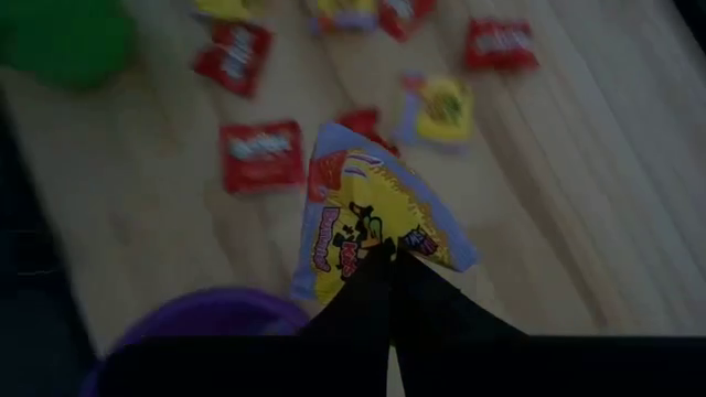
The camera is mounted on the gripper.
- Give me the width of the yellow candy packet at [437, 109], please. Answer in cm. Round it. Use a full sentence.
- The real width of the yellow candy packet at [437, 109] is roughly 7 centimeters.
- Width of the red candy packet at [499, 50] please. Answer in cm. Round it. Use a full sentence.
- The span of the red candy packet at [499, 50] from edge to edge is 6 centimeters.
- what is distance of the red candy packet at [499, 50] to the camera
Answer in cm. Round it. Use a full sentence.
- From where the picture was taken, the red candy packet at [499, 50] is about 38 centimeters away.
- Give me the depth of the yellow candy packet at [437, 109]. Answer in cm. Round it. Use a full sentence.
- The estimated depth of the yellow candy packet at [437, 109] from the camera is 38 centimeters.
